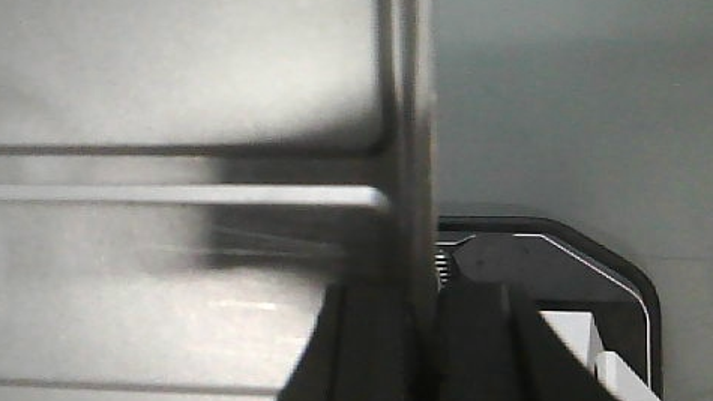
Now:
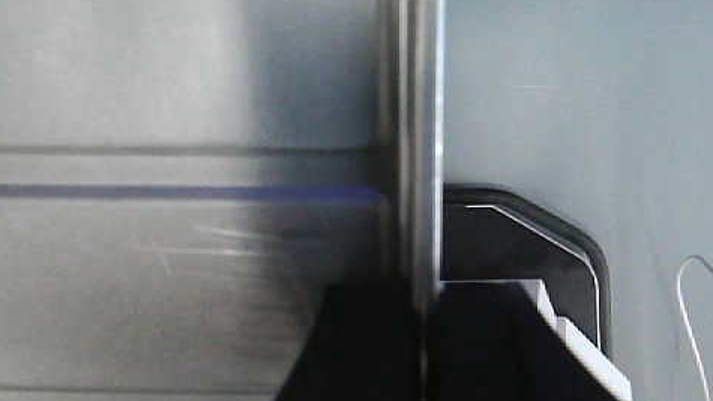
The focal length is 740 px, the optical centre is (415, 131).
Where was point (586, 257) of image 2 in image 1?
[637, 292]
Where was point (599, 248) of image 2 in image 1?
[652, 284]
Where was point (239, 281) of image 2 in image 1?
hidden
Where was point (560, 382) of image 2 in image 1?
on the gripper
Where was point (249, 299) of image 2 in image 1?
hidden
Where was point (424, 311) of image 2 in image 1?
on the gripper
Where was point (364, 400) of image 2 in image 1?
on the gripper
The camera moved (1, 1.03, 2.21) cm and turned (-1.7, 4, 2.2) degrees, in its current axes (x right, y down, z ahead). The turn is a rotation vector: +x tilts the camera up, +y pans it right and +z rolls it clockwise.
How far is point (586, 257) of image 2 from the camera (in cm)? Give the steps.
In image 1: (637, 292)
Lens distortion: small
Without the rotation = (637, 292) rotated by (1.7, -4, -2.2) degrees = (586, 259)
Disparity in y = 259 - 257 = 2 px, too small to triangulate
Estimated depth: about 114.3 cm
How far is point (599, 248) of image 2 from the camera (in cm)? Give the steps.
In image 1: (652, 284)
Lens distortion: small
Without the rotation = (652, 284) rotated by (1.7, -4, -2.2) degrees = (600, 250)
Disparity in y = 250 - 248 = 2 px, too small to triangulate
Estimated depth: about 104.5 cm
